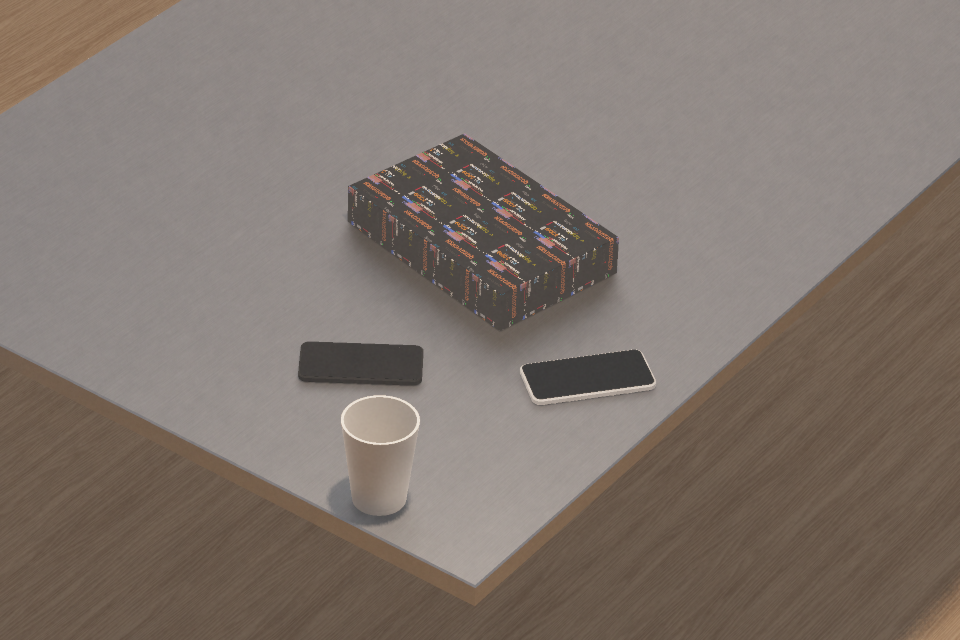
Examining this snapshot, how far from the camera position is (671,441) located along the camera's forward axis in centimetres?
517.3

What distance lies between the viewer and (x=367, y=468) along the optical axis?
3.68 m

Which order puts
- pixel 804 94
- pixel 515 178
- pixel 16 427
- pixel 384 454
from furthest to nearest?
1. pixel 16 427
2. pixel 804 94
3. pixel 515 178
4. pixel 384 454

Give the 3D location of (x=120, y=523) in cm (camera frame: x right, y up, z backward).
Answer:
(-53.0, -30.0, -498.0)

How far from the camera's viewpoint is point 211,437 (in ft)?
12.56

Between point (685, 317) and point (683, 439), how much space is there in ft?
3.80

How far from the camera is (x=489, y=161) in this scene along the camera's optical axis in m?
4.19

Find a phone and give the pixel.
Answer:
(361, 363)

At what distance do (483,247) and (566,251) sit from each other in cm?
9.9

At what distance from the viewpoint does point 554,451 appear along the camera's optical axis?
3.83 meters

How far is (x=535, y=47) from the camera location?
4.51 metres

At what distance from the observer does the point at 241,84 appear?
173.78 inches

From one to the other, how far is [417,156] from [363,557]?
92.6 centimetres

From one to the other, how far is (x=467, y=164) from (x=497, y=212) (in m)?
0.11

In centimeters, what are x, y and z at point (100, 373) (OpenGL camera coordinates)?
(-44.0, -6.2, -391.6)

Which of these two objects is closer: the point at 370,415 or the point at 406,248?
the point at 370,415

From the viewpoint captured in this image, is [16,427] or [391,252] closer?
[391,252]

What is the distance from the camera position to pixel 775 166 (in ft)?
14.11

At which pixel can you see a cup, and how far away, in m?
[379, 452], 3.659 m
